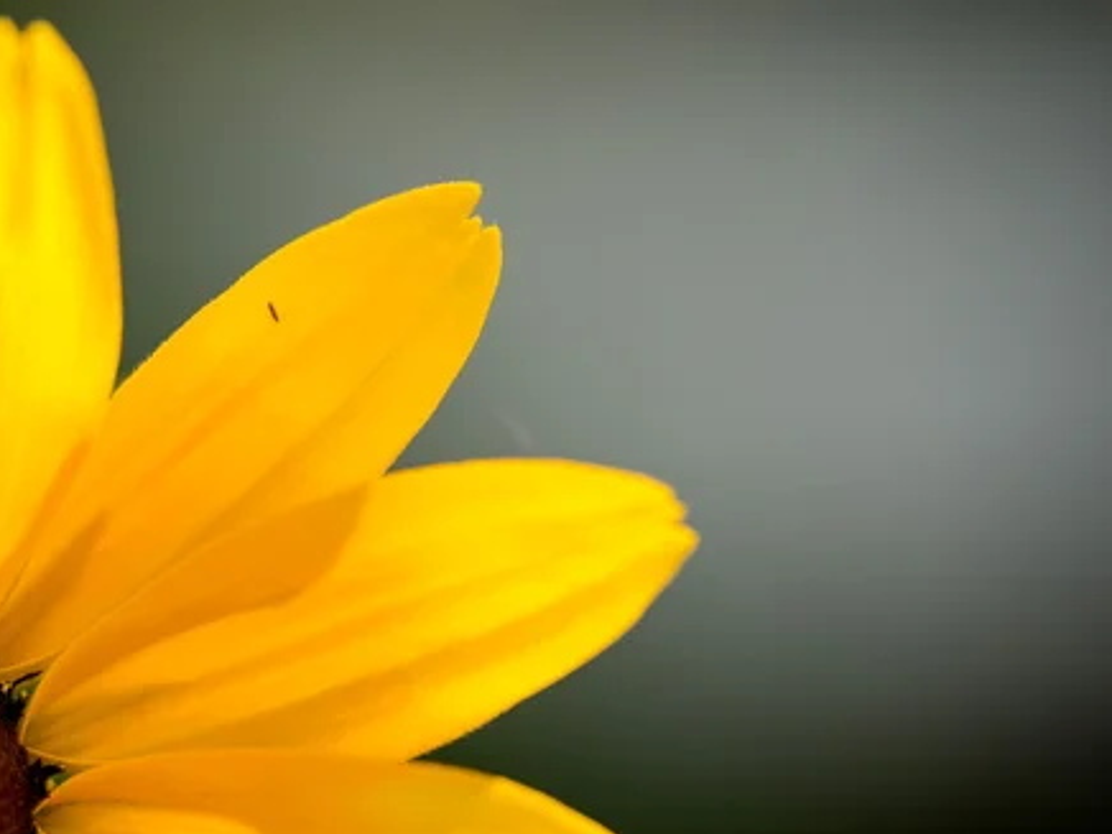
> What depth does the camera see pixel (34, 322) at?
Somewhere near 6.6 inches.
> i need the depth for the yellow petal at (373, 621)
Close to 6.6 inches.
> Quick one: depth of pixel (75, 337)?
Roughly 6.6 inches from the viewpoint.
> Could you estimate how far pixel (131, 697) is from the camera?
Approximately 6.8 inches.
